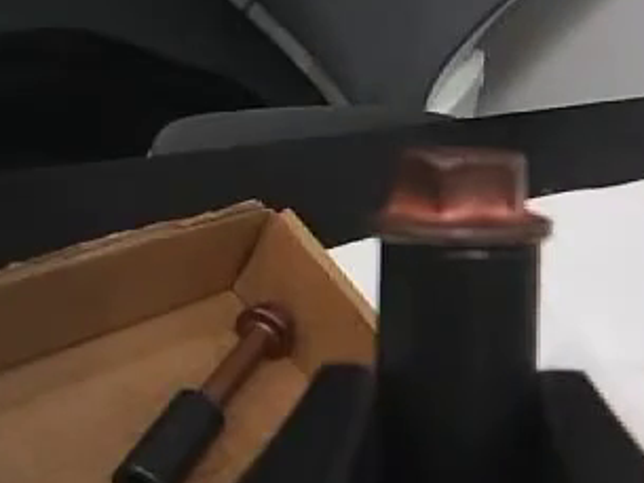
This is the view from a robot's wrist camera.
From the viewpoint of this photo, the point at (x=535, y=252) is 11 cm away.
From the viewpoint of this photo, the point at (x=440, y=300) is 11 cm away.
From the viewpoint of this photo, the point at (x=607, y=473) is 9 cm away.
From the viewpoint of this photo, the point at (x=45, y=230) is 38 cm away.
